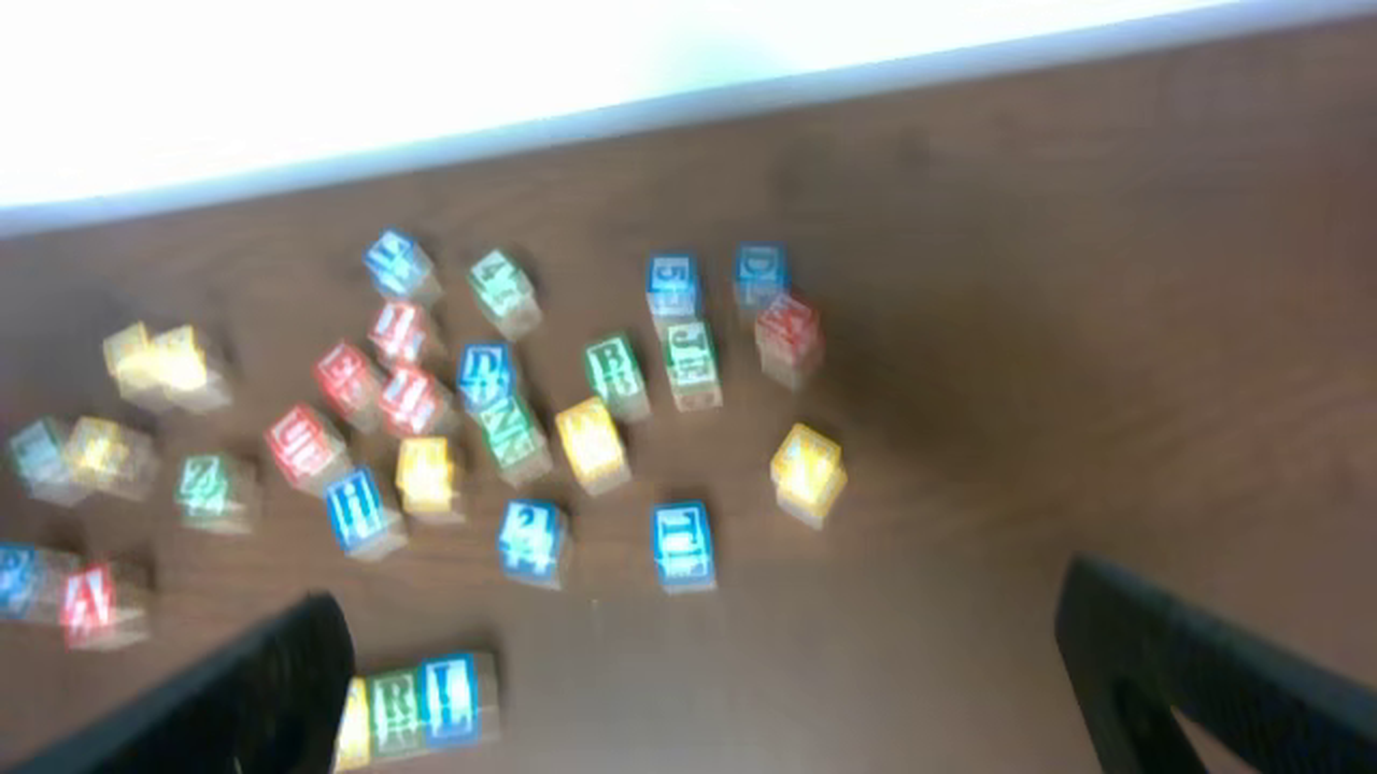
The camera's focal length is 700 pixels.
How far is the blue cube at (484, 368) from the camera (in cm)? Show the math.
Actual span ≈ 4.0 cm
Endpoints: (481, 345), (490, 407)
Apparent span = √((490 − 481)² + (407 − 345)²) = 63 px
Depth = focal length × actual span ÷ apparent span = 700 × 4.0 ÷ 63 = 44.4 cm
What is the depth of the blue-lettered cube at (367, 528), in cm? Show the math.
Actual span ≈ 5.5 cm
Endpoints: (340, 479), (383, 556)
Apparent span = √((383 − 340)² + (556 − 479)²) = 88 px
Depth = focal length × actual span ÷ apparent span = 700 × 5.5 ÷ 88 = 43.8 cm
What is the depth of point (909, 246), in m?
0.47
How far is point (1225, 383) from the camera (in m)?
0.41
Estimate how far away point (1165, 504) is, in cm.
38.8
